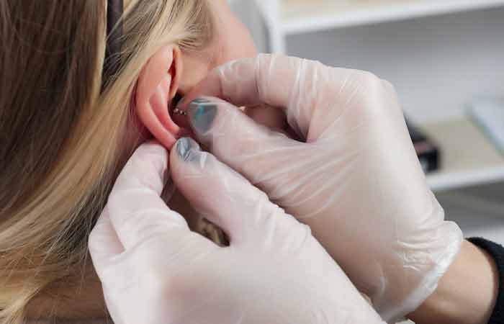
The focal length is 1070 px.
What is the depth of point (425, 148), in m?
0.824
